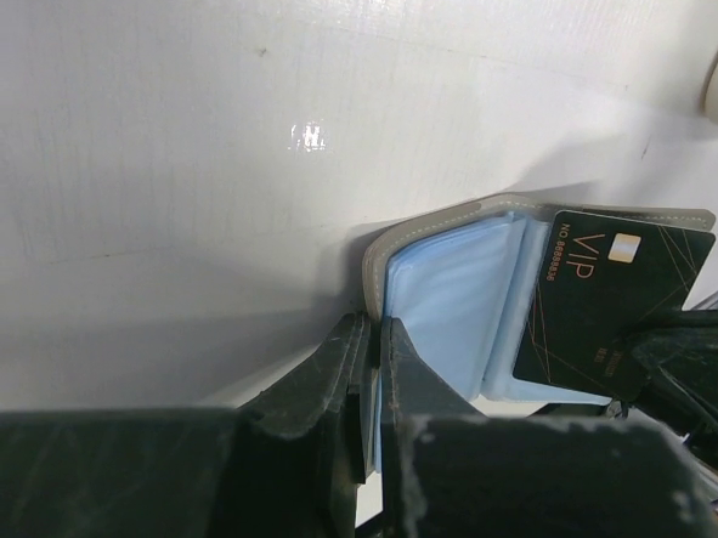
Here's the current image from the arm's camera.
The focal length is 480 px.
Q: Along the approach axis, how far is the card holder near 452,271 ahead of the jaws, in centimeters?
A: 2.0cm
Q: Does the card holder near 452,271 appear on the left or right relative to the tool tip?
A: right
